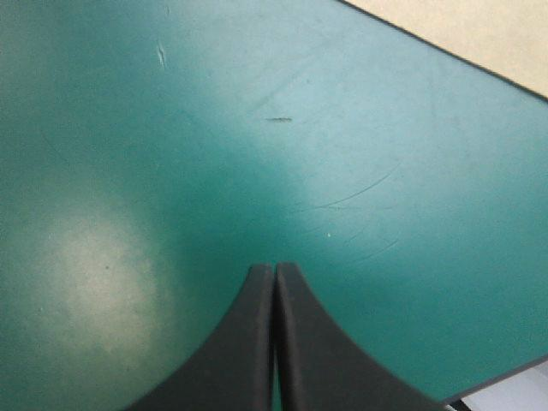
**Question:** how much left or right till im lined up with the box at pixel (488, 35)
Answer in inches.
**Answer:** right: 3.0 in

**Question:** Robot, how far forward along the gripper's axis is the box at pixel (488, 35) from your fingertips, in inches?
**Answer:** approx. 2.4 in

